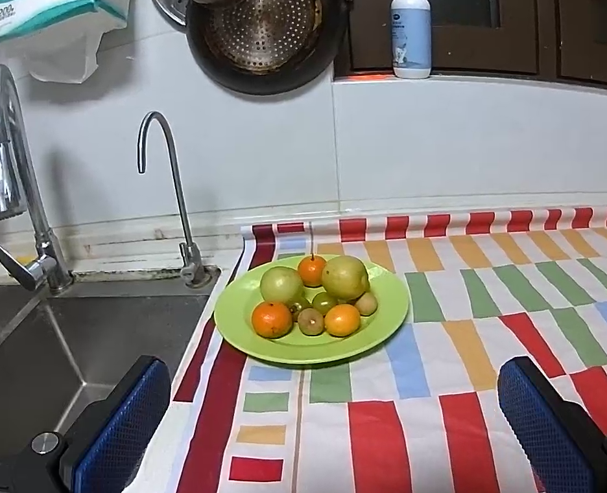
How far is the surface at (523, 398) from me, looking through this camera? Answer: 88 millimetres
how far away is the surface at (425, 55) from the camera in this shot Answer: 532 millimetres
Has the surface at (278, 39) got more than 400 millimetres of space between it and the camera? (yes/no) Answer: yes
